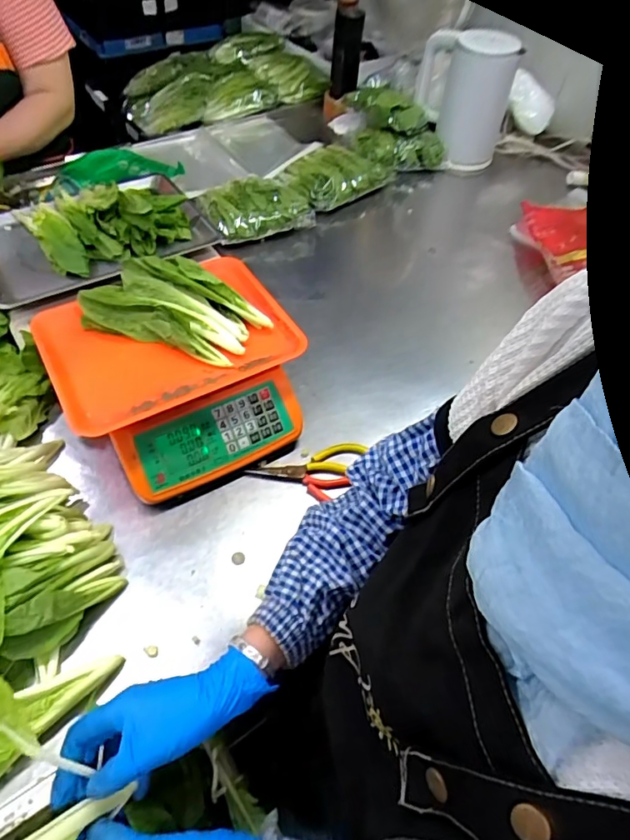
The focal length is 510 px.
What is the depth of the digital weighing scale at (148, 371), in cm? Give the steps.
Edges: (51, 386), (275, 299)
True span ≈ 32.7 cm
Apparent span = √((275 - 51)² + (386 - 299)²) = 240 px
Distance from the camera = focal length × true span / apparent span = 510 × 32.7 / 240 = 69.5 cm
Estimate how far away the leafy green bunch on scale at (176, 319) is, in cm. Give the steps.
Edges: (80, 292), (246, 342)
True span ≈ 23.1 cm
Apparent span = √((246 - 80)² + (342 - 292)²) = 173 px
Distance from the camera = focal length × true span / apparent span = 510 × 23.1 / 173 = 68.1 cm
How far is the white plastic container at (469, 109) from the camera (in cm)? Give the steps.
Edges: (488, 28), (447, 168)
True span ≈ 31.8 cm
Apparent span = √((488 - 447)² + (168 - 28)²) = 146 px
Distance from the camera = focal length × true span / apparent span = 510 × 31.8 / 146 = 111.1 cm
